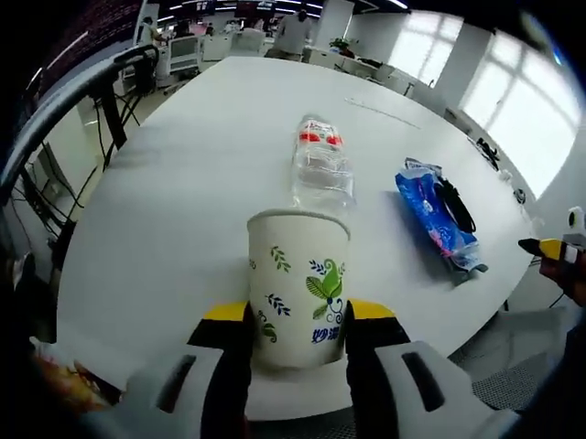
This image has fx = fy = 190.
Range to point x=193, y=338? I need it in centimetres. I'd say 6.3 cm.
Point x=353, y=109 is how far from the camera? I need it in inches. That's 16.6 in.
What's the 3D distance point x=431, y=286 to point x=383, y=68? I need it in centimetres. It's about 365.0 cm.
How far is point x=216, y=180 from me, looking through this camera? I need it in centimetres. Around 19.5 cm.
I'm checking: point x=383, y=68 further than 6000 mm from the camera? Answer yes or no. no
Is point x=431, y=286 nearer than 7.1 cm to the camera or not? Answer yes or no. no
